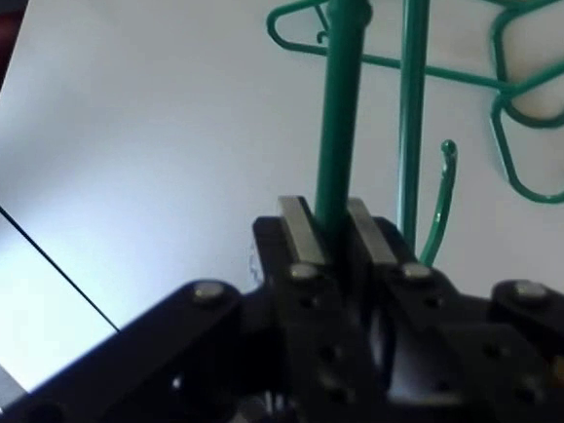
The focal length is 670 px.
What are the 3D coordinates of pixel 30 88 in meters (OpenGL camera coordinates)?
(-0.412, 0.202, -1.039)

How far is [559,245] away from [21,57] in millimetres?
786

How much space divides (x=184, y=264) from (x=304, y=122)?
0.48 metres

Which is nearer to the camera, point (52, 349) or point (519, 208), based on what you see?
point (519, 208)

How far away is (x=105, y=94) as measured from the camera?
927mm

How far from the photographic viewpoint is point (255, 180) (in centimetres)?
85.8

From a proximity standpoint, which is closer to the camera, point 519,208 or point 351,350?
point 351,350

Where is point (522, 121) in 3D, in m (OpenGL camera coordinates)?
(0.199, 0.077, -0.588)

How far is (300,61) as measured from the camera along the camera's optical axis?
2.235 feet

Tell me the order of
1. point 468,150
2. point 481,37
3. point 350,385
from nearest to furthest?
point 350,385 < point 481,37 < point 468,150

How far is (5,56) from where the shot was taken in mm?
1053

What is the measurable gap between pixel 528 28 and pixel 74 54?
61.4 centimetres

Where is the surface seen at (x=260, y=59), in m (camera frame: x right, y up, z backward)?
(-0.024, 0.163, -0.710)

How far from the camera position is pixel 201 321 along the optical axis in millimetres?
114

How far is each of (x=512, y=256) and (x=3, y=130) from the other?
92.8 cm

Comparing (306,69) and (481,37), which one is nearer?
(481,37)

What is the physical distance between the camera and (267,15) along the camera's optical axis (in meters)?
0.66

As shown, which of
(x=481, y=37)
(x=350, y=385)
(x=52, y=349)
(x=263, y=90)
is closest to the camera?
(x=350, y=385)

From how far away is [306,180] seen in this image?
80.3 centimetres

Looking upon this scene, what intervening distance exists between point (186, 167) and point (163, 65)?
0.17 meters

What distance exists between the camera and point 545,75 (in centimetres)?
54.8

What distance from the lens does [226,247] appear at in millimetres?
1013

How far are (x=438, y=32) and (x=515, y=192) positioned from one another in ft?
0.56
